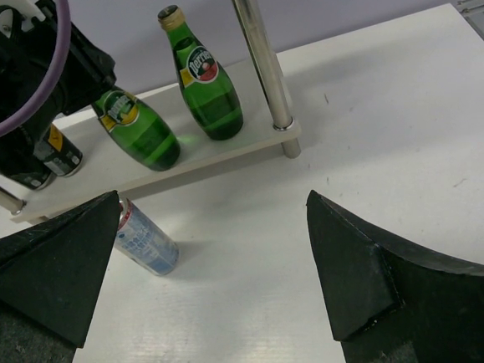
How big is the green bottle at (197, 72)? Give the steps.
Actual size ≈ 18.7 cm
Edge pixels: (163, 9), (233, 137)
Size in the image = √((233 − 163)² + (137 − 9)²) = 146 px
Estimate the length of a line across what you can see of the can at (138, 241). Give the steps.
Actual size ≈ 4.8 cm
Edge pixels: (126, 255), (155, 224)
Size in the image = √((155 − 126)² + (255 − 224)²) = 42 px
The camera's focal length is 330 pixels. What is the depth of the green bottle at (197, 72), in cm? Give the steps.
Depth = focal length × actual size / size in the image = 330 × 18.7 / 146 = 42.3 cm
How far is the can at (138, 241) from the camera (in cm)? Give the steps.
Depth = focal length × actual size / size in the image = 330 × 4.8 / 42 = 37.7 cm
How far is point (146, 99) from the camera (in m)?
0.612
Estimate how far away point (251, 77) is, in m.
0.539
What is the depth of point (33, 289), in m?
0.084
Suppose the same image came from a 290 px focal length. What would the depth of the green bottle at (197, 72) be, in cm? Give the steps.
Depth = focal length × actual size / size in the image = 290 × 18.7 / 146 = 37.1 cm
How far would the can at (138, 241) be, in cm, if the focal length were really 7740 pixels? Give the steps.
Depth = focal length × actual size / size in the image = 7740 × 4.8 / 42 = 884.6 cm
